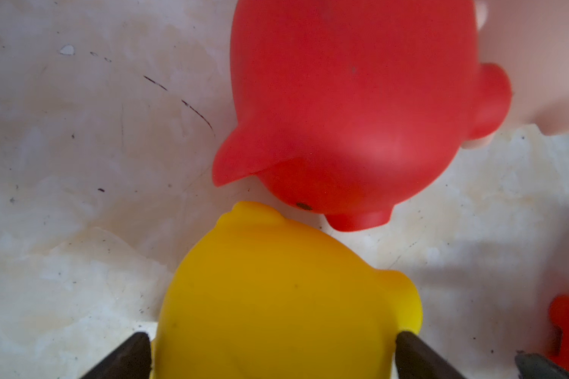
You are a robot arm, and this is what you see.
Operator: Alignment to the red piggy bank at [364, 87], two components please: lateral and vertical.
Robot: Go 29 mm to the right and 82 mm up.
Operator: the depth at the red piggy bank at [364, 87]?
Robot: Maybe 79 mm.
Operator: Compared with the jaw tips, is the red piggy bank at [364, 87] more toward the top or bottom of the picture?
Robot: The red piggy bank at [364, 87] is nearer the top of the picture than the jaw tips.
